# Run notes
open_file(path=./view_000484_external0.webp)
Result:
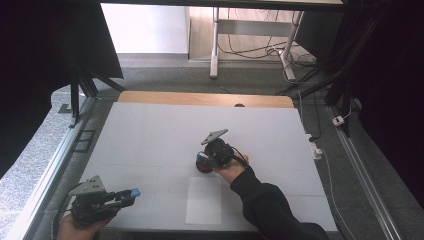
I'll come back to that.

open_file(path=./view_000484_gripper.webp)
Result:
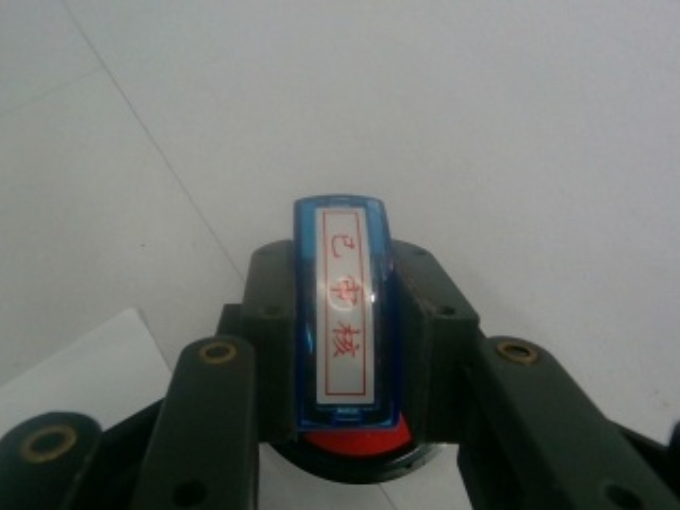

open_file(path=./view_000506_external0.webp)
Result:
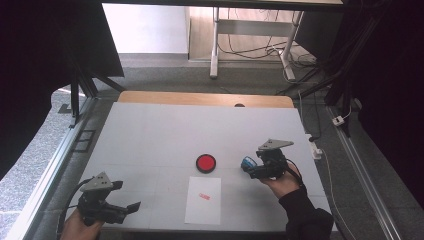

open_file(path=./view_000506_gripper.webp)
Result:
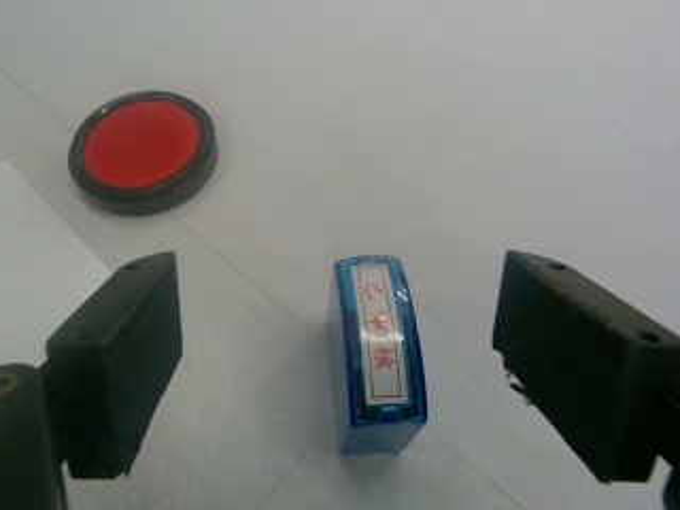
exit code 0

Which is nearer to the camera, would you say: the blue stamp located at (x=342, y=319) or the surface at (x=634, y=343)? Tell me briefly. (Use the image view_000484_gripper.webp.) The closer one is the blue stamp located at (x=342, y=319).
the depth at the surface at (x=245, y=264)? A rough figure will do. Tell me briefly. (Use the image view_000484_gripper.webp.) 6 in from the camera.
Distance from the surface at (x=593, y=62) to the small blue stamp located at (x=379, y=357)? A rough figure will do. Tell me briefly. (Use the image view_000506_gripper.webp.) Estimated: 9 in.
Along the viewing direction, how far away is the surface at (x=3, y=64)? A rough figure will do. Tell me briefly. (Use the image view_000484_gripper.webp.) Maybe 7 in.
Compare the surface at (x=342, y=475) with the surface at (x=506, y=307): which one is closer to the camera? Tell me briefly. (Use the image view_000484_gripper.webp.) The nearer one is the surface at (x=342, y=475).
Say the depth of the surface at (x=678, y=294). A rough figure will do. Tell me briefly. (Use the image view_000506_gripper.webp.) The surface at (x=678, y=294) sits about 8 in away.
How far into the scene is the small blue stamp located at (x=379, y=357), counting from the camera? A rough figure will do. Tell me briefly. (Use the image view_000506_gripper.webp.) It's roughly 5 in from the lens.
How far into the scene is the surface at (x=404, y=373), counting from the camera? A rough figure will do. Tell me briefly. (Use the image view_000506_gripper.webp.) 5 in.
